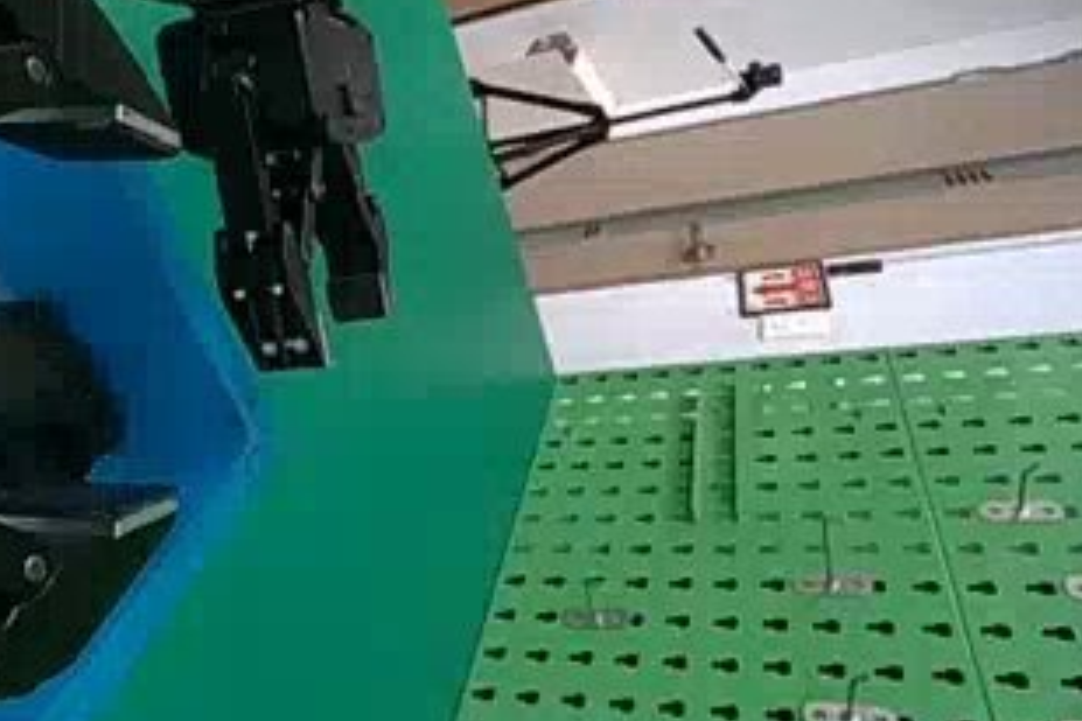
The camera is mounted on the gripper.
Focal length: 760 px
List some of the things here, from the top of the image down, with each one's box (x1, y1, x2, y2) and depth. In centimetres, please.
red sign: [739, 262, 830, 318]; 150.2 cm
metal pegboard hook: [980, 462, 1068, 525]; 80.8 cm
metal pegboard hook: [798, 511, 879, 598]; 80.1 cm
metal pegboard hook: [564, 578, 634, 630]; 84.6 cm

